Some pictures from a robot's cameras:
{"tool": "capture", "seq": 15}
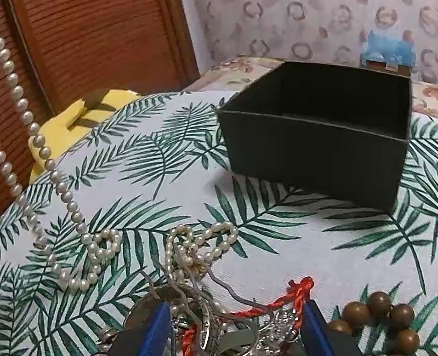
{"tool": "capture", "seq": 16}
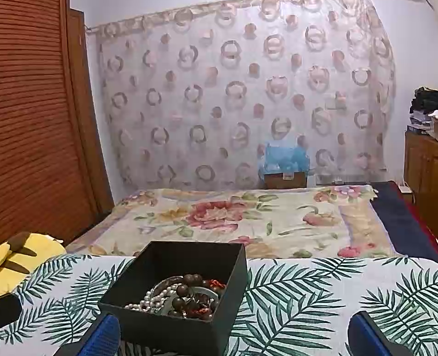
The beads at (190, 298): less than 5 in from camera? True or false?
False

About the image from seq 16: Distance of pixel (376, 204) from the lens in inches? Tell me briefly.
The depth is 45.3 in.

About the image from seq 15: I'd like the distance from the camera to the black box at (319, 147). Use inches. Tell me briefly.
Approximately 6.5 in.

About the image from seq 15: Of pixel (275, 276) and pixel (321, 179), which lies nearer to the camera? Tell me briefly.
Pixel (275, 276), I think.

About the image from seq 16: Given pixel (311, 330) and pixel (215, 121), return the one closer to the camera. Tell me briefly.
The closer one is pixel (311, 330).

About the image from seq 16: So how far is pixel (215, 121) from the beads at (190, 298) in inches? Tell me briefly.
Roughly 78.1 in in a straight line.

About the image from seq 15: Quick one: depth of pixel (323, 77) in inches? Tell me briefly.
Somewhere near 9.9 in.

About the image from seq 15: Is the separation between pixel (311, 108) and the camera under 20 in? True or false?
True

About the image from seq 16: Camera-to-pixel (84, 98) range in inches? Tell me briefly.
Estimated at 81.3 in.

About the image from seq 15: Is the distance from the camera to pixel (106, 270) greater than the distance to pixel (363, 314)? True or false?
True

